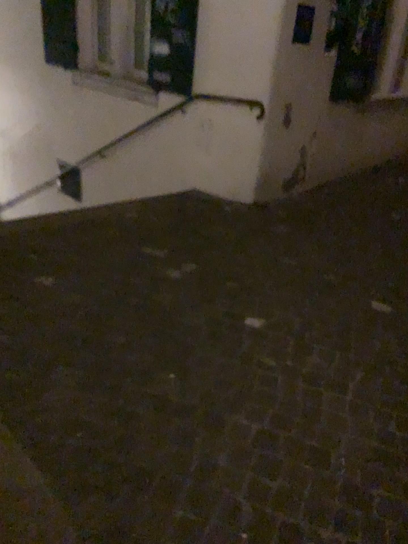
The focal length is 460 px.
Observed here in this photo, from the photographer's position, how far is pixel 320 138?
4656mm

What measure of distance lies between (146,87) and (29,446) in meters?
3.91

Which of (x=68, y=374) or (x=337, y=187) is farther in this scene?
(x=337, y=187)

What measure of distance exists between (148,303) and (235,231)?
127cm

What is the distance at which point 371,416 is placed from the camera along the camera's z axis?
183cm

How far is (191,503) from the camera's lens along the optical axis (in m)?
1.41

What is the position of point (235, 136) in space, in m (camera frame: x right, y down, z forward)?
(0.29, -1.15, 4.02)

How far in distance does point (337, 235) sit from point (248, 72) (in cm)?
153

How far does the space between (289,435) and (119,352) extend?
0.82 metres

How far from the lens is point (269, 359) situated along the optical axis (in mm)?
2100

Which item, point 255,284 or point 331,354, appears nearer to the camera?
point 331,354

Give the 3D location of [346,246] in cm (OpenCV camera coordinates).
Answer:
(107, -15, 342)

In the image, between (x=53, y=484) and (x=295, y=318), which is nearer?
(x=53, y=484)

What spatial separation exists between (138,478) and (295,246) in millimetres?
2205

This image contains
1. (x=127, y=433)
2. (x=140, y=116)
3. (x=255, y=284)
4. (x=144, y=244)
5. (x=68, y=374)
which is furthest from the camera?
(x=140, y=116)

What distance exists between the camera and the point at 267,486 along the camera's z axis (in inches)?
58.6

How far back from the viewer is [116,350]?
2.07 m

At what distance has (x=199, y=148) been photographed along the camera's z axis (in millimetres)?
4367

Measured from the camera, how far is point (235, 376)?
197cm

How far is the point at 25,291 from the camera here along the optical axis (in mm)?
2494

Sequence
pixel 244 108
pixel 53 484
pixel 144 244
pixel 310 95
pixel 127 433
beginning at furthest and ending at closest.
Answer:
pixel 310 95 > pixel 244 108 > pixel 144 244 > pixel 127 433 > pixel 53 484

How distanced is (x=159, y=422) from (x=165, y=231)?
6.27 feet

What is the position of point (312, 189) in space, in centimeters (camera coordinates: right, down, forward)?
(113, -80, 473)
